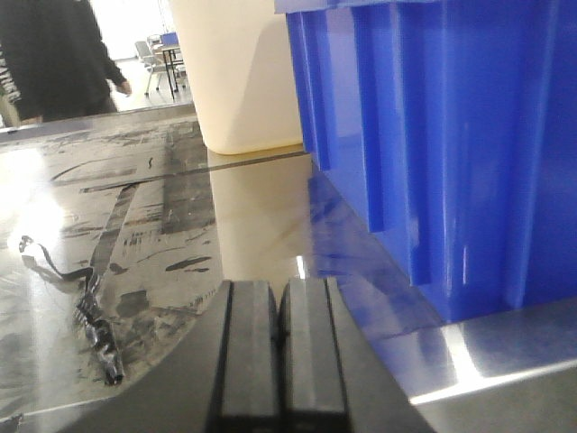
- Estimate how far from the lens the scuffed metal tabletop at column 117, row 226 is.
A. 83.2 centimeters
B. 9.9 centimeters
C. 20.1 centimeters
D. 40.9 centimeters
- D. 40.9 centimeters
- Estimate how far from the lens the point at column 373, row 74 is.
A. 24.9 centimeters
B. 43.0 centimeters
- A. 24.9 centimeters
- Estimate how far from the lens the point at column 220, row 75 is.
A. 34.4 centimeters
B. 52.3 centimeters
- B. 52.3 centimeters
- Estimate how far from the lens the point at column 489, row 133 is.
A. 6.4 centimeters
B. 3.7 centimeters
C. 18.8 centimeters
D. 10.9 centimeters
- C. 18.8 centimeters
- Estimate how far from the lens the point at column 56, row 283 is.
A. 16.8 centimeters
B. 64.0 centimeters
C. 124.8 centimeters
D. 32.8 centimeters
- D. 32.8 centimeters
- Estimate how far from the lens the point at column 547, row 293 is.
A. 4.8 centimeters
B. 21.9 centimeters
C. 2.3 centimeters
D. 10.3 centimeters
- B. 21.9 centimeters
